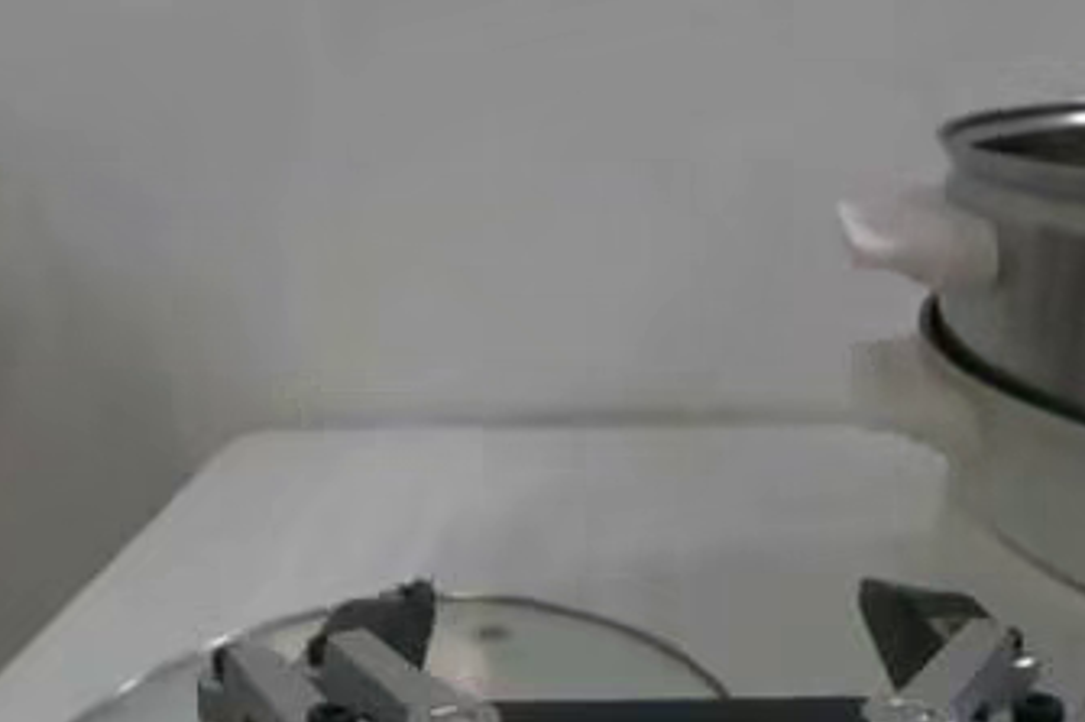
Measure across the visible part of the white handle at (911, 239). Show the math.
Physical size ≈ 4.5 cm
Opposite edges: (846, 239), (992, 239)
Apparent size = 992 − 846 = 146 px
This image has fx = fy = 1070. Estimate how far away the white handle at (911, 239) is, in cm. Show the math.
Distance = focal length × physical size / apparent size = 1070 × 4.5 / 146 = 33.0 cm
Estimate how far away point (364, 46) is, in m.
0.66
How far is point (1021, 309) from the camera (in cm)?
32.3
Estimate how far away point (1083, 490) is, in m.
0.31
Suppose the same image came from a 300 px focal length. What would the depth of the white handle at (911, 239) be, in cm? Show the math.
Distance = focal length × physical size / apparent size = 300 × 4.5 / 146 = 9.2 cm
